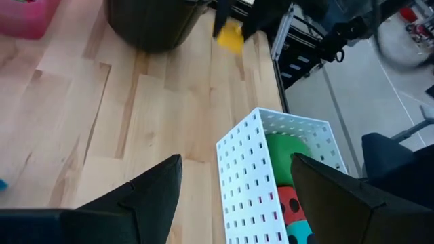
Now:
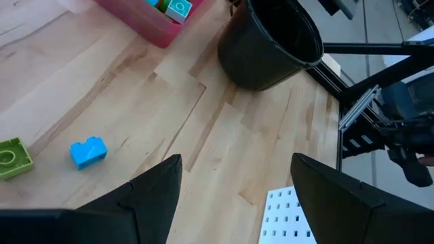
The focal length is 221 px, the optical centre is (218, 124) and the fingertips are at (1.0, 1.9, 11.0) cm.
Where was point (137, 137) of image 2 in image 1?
[43, 148]
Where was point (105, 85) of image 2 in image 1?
out of view
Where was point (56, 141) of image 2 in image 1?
out of view
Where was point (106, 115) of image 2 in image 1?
out of view
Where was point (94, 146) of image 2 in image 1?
out of view
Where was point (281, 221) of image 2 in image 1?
[232, 166]
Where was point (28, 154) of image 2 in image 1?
out of view
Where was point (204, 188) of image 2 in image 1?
[145, 167]
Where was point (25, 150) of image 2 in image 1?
out of view
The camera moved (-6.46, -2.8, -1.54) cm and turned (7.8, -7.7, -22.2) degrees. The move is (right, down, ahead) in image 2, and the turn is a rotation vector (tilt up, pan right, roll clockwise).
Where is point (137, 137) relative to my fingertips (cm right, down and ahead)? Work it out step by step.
Match in image 1: (43, 148)
Lens distortion: small
Without the rotation = (43, 148) rotated by (-7.8, 7.7, 22.2) degrees = (84, 117)
Disparity in x = 84 - 137 = -53 px
Pixels from centre = 84 - 218 = -134 px
Depth = (focal length * move right - pixels from centre * move ahead) / disparity = (221 * (-6.46) - (-134) * (-1.54)) / (-53) = (-1427.66 - 206.36) / (-53) = -1634.02 / (-53) = 30.8 cm
Right of the camera: about -11.5 cm
Down from the camera: about 1.9 cm
From the fingertips = (right, down, depth) - fingertips = (-11.5, 1.9, 30.8) - (1.0, 1.9, 11.0) = (-12.5, 0.0, 19.8) cm
Would the fingertips close on that exact spot? no
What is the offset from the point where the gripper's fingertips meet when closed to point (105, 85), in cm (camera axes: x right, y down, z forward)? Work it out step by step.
Match in image 1: out of view, so can't triangulate
Depth: about 30.4 cm
Right of the camera: about -15.8 cm
Down from the camera: about -5.4 cm
From the fingertips = (right, down, depth) - fingertips = (-15.8, -5.4, 30.4) - (1.0, 1.9, 11.0) = (-16.8, -7.3, 19.4) cm
Would the fingertips close on that exact spot? no
